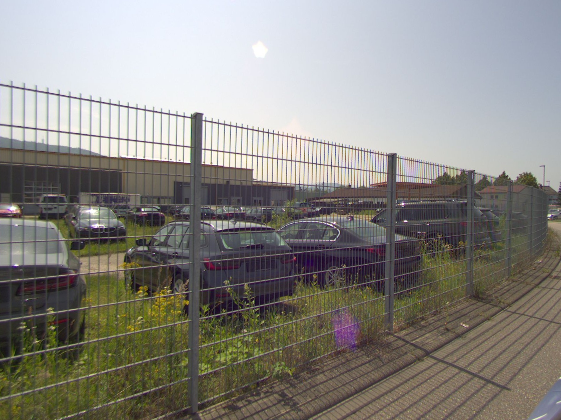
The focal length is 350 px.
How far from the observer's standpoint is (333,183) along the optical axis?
11.2 ft

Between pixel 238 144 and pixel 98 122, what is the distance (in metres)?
1.08

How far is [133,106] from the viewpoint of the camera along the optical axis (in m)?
2.24

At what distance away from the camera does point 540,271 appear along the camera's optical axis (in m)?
8.05

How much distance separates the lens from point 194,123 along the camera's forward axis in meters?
2.52

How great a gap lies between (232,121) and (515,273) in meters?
7.69

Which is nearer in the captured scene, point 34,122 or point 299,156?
point 34,122

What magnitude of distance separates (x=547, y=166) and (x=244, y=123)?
58913 millimetres

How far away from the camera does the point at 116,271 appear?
8837 millimetres

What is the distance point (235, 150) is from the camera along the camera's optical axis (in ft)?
8.88

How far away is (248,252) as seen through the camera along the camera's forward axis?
4.96 m

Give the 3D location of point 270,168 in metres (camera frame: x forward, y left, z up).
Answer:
(2.93, 0.08, 0.33)

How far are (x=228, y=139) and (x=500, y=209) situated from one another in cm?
635

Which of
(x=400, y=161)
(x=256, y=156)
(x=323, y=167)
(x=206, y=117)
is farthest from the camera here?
(x=400, y=161)

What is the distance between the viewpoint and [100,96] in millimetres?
2113

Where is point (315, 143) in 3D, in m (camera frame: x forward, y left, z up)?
(3.25, -0.33, 0.60)

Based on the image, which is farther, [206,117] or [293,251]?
[293,251]

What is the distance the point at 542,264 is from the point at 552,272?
1027 mm

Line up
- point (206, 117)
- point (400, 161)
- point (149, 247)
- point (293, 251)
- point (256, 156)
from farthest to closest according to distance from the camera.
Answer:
point (149, 247)
point (293, 251)
point (400, 161)
point (256, 156)
point (206, 117)

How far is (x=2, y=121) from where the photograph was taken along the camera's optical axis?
1.85 metres

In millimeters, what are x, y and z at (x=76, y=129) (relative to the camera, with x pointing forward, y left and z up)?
(2060, 1186, 451)

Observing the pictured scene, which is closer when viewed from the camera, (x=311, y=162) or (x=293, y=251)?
(x=311, y=162)

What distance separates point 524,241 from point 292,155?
8065 millimetres
